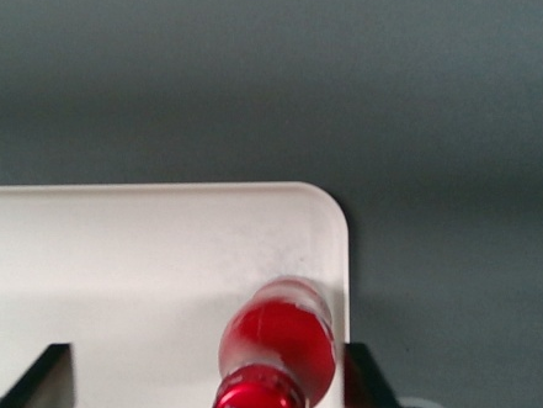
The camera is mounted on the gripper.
### Point to a bottle, then give the depth in centimeters. (Use 'missing' if it's out of view.)
column 278, row 350, 19.0 cm

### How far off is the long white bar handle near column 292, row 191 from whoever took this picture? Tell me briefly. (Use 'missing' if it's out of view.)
missing

### At which pixel can you see the tray, and how far away, in centimeters? (Use 'missing' if it's out of view.)
column 16, row 265, 33.6 cm

